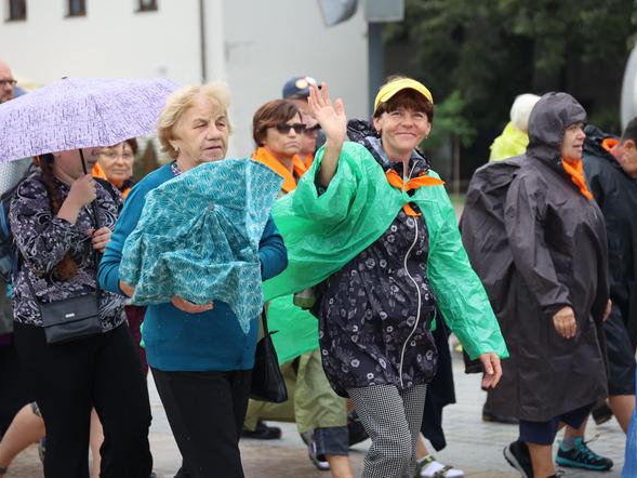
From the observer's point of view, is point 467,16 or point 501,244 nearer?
point 501,244

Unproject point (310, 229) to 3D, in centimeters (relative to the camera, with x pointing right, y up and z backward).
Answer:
(-3, 4, -834)

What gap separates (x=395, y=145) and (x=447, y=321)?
0.74 meters

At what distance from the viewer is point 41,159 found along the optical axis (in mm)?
8469

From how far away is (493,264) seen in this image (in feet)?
34.8

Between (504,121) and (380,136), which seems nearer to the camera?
(380,136)

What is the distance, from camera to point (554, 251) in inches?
402

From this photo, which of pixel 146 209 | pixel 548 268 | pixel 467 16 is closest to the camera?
pixel 146 209

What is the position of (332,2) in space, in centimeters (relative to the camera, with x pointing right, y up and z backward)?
(11, 184, -1703)

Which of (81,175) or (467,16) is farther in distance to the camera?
(467,16)

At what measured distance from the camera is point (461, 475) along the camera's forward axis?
10977 mm

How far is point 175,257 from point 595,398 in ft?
13.3

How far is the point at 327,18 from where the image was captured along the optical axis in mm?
16896

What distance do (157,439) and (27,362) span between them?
4.34 meters

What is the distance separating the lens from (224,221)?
6951 mm

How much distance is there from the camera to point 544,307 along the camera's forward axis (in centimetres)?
985

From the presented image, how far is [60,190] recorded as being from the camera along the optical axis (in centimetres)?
844

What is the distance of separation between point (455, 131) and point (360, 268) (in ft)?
162

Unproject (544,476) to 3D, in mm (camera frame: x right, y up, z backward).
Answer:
(1074, -1128, -10405)

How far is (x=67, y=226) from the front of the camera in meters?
8.11

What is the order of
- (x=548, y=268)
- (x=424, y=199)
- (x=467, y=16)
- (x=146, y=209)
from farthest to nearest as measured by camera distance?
(x=467, y=16)
(x=548, y=268)
(x=424, y=199)
(x=146, y=209)

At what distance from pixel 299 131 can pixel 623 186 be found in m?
1.74

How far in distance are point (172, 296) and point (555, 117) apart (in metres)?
3.68
